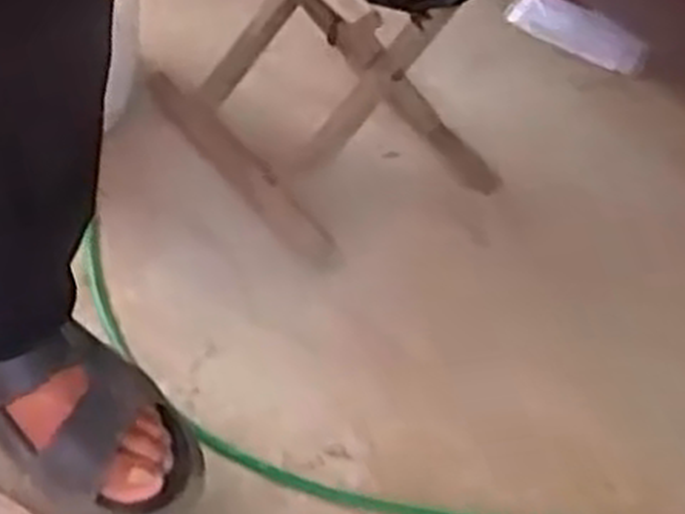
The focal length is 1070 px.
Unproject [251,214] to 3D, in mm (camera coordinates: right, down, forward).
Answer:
(-94, -43, 1086)

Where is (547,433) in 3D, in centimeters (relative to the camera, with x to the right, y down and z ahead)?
(16.5, 14.5, 100.3)

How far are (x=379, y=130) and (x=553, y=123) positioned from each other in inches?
10.18

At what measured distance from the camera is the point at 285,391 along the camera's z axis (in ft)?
3.154

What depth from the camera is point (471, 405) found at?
100.3 centimetres

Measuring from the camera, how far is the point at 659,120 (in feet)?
4.406

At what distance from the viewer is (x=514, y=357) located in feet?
3.503

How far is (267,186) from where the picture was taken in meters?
1.103

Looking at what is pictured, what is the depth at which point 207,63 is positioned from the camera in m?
1.319

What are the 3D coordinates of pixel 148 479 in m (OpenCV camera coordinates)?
(-0.136, 0.151, 0.749)

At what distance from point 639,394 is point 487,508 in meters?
0.236

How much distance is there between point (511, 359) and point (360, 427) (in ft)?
0.607

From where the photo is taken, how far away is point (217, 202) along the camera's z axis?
109.1 cm

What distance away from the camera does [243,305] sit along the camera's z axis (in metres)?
1.005

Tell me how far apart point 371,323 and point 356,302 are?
0.026 meters

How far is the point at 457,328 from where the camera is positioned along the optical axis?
1.061 meters

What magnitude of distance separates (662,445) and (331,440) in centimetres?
29.5
